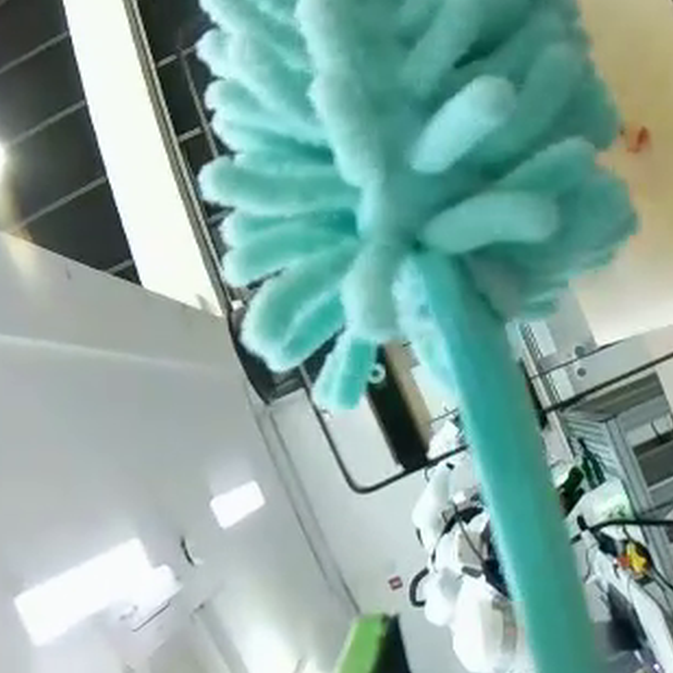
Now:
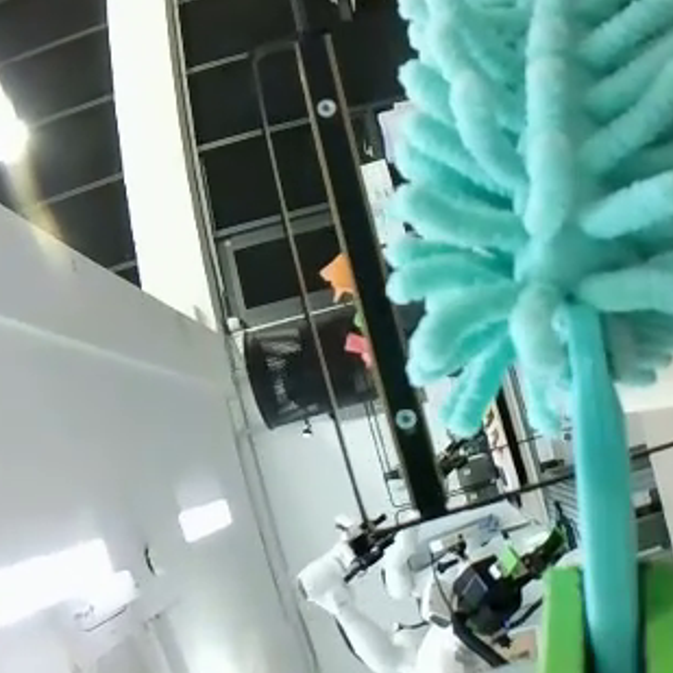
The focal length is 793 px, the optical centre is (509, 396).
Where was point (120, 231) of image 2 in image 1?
[114, 233]
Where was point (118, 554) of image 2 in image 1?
[155, 550]
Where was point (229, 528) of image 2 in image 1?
[263, 508]
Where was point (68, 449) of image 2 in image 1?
[90, 455]
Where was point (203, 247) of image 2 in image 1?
[197, 235]
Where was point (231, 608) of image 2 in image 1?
[274, 588]
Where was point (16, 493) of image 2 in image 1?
[44, 506]
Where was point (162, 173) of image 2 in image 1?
[145, 168]
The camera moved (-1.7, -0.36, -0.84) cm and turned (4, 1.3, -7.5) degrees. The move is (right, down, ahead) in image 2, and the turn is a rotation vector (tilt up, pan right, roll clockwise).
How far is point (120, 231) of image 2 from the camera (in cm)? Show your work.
Same point in image 1: (114, 233)
Lens distortion: too large to triangulate
Depth by eye ~ 482.2 cm
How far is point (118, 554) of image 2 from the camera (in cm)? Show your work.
Same point in image 1: (155, 550)
Lens distortion: too large to triangulate
Depth by eye ~ 318.4 cm
